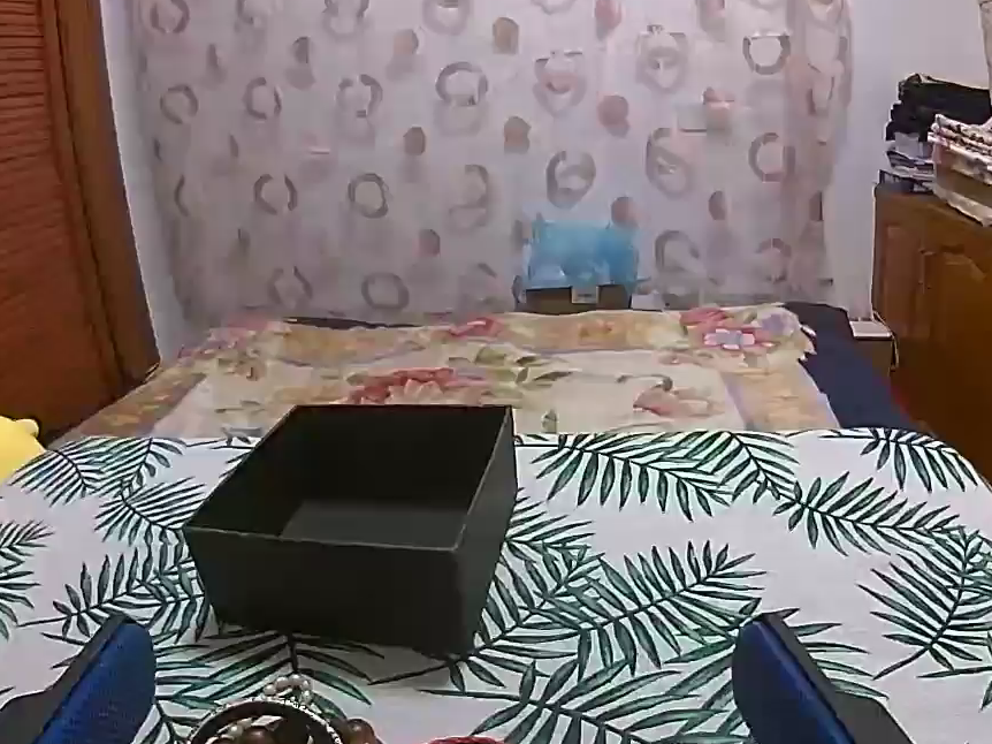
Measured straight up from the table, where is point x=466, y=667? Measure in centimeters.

0.0

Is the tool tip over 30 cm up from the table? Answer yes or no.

no

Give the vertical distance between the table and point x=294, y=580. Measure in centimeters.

3.4

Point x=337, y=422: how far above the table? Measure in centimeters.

4.7

